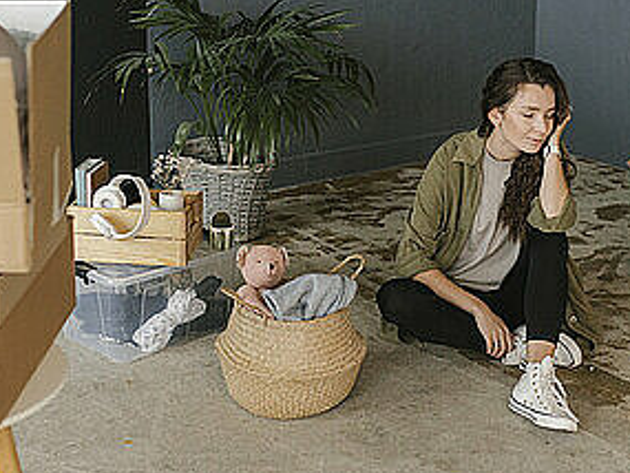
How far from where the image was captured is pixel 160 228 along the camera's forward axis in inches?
122

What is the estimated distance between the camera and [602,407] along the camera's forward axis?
2780 mm

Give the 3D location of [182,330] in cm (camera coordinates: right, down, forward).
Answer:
(-34, 24, 317)

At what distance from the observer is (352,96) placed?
469 centimetres

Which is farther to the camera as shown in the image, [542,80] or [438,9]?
[438,9]

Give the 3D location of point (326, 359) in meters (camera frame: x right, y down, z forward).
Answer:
(0.02, 0.26, 2.65)

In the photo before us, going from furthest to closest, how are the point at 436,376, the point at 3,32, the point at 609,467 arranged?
the point at 436,376, the point at 609,467, the point at 3,32

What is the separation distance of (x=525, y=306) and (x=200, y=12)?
1629 millimetres

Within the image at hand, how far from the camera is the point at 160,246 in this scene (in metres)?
3.11

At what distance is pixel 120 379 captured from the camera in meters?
2.94

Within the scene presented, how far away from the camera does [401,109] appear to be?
489 centimetres

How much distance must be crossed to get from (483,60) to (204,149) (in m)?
1.58

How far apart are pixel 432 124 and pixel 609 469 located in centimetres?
269

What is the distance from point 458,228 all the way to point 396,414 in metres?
0.52

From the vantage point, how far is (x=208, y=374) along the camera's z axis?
297 centimetres

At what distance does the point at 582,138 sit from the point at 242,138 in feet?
6.06

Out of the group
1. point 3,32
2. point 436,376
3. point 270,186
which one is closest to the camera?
point 3,32

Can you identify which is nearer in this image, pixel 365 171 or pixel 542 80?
pixel 542 80

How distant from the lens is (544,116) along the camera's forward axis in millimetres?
2755

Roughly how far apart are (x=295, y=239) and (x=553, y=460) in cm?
161

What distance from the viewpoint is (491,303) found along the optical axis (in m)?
3.04

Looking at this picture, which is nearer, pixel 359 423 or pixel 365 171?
pixel 359 423

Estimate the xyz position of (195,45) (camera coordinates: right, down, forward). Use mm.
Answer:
(-393, -630, 4026)
